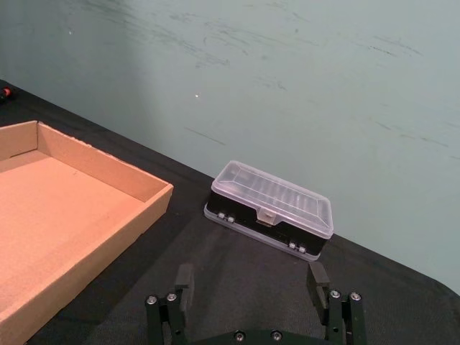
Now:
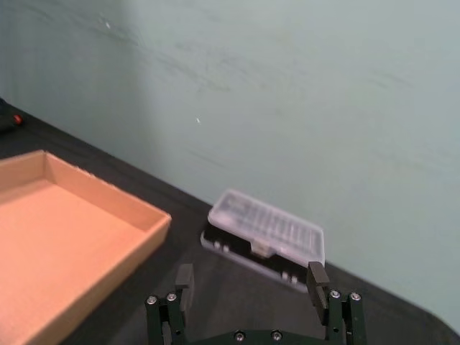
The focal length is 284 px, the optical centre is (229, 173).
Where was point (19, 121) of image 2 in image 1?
[8, 93]
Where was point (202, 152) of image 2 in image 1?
[201, 128]
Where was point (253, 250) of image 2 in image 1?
[259, 218]
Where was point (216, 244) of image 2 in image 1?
[220, 214]
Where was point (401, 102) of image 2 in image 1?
[408, 70]
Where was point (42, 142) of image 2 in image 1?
[36, 116]
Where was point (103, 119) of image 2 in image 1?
[97, 97]
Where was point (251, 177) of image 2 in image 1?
[252, 154]
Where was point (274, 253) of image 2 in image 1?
[281, 220]
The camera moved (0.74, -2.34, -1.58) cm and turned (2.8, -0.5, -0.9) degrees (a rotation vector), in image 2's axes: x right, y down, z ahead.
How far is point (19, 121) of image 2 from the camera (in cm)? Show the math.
Match in image 1: (8, 93)
Lens distortion: small
Without the rotation = (8, 93) rotated by (-2.8, 0.5, 0.9) degrees = (16, 105)
Disparity in y = 105 - 121 = -16 px
Pixels from centre = 105 - 173 = -68 px
Depth = (focal length * move down - pixels from centre * move ahead) / disparity = (284 * (-2.34) - (-68) * (-1.58)) / (-16) = (-664.56 - 107.44) / (-16) = -772 / (-16) = 48.2 cm
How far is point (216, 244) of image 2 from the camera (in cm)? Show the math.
Match in image 1: (220, 214)
Lens distortion: small
Without the rotation = (220, 214) rotated by (-2.8, 0.5, 0.9) degrees = (222, 228)
Disparity in y = 228 - 244 = -16 px
Pixels from centre = 228 - 173 = 55 px
Depth = (focal length * move down - pixels from centre * move ahead) / disparity = (284 * (-2.34) - 55 * (-1.58)) / (-16) = (-664.56 - (-86.9)) / (-16) = -577.66 / (-16) = 36.1 cm
